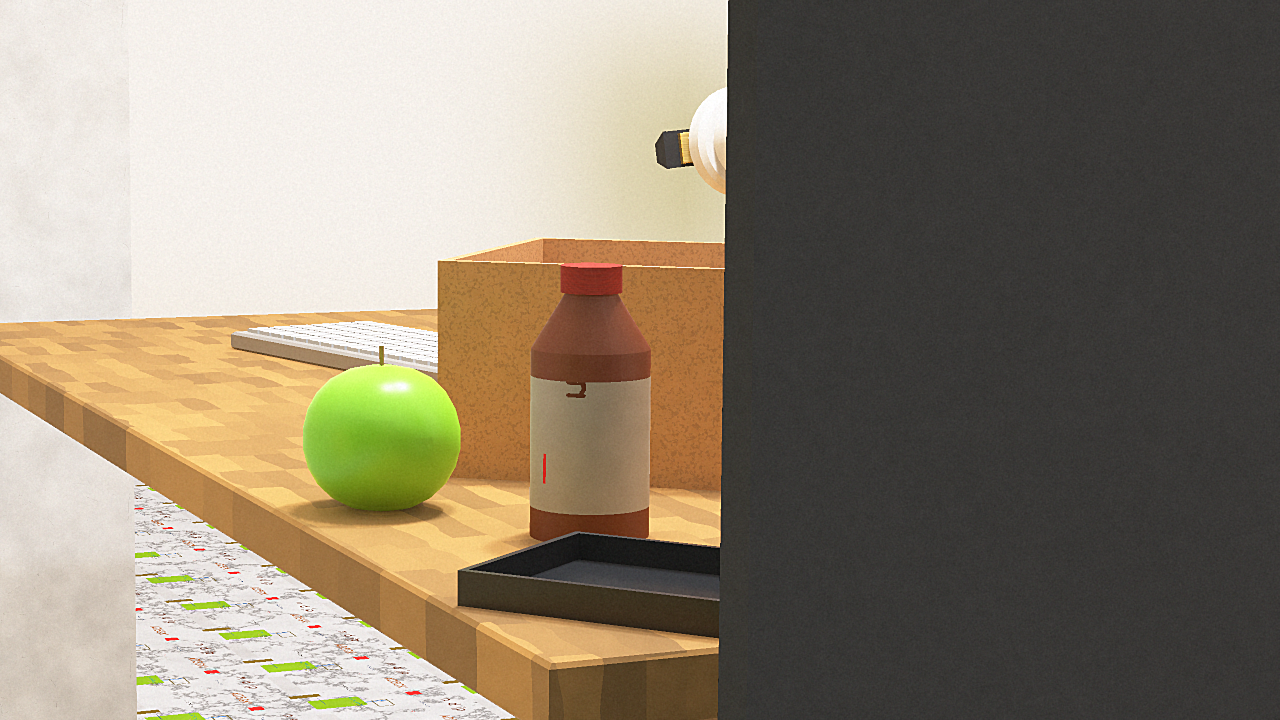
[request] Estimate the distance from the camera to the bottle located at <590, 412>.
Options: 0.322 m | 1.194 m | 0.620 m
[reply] 1.194 m
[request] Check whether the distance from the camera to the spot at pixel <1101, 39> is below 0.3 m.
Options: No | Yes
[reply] No
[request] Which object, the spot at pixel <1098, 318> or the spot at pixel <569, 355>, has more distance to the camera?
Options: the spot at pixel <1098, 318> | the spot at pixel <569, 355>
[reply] the spot at pixel <569, 355>
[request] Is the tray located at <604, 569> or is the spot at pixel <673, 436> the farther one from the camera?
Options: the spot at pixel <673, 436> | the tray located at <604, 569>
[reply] the spot at pixel <673, 436>
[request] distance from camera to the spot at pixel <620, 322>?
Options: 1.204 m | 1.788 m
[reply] 1.204 m
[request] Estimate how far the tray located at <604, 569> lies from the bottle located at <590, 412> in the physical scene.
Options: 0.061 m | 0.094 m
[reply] 0.094 m
